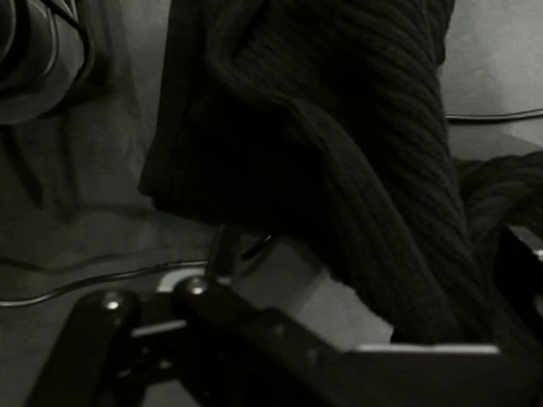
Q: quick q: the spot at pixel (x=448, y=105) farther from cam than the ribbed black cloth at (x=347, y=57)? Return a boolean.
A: true
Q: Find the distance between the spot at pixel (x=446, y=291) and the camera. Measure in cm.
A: approximately 14.4 cm
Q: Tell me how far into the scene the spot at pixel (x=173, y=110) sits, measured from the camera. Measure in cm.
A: approximately 30.1 cm
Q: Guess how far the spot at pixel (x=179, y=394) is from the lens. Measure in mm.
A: approximately 315 mm
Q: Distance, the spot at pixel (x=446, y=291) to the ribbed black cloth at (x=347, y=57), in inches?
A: approximately 4.0 in
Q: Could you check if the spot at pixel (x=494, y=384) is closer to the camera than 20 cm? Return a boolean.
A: true
